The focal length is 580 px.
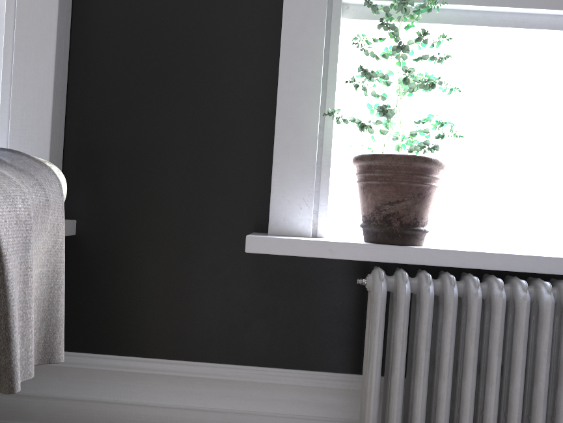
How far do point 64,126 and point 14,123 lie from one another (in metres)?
0.20

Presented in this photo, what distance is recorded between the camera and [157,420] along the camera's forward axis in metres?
2.49

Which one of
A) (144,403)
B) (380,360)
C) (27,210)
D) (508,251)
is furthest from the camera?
(144,403)

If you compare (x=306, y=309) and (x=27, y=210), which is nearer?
(x=27, y=210)

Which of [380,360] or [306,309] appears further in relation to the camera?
[306,309]

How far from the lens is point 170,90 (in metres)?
2.53

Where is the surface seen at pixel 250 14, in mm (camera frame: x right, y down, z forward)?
(-133, -854, 2513)

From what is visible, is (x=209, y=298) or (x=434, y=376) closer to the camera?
(x=434, y=376)

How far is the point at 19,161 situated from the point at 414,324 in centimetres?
151

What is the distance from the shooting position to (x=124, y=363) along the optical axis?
2525mm

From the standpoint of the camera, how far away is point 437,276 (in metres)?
2.49

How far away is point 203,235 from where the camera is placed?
8.28 ft

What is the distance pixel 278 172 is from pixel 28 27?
47.2 inches

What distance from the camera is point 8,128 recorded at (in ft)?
8.05

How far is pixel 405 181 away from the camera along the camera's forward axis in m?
2.17

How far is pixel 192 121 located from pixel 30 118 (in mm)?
668

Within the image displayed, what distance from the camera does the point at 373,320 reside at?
2129 millimetres

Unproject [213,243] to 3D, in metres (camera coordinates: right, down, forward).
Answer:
(-0.30, 0.14, 2.52)

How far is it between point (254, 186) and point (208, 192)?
8.0 inches

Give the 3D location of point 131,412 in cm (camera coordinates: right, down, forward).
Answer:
(-65, 87, 250)

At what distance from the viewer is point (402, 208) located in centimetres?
219

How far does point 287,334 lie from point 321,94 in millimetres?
1033

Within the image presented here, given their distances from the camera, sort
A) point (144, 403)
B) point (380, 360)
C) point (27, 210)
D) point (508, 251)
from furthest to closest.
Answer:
point (144, 403)
point (508, 251)
point (380, 360)
point (27, 210)
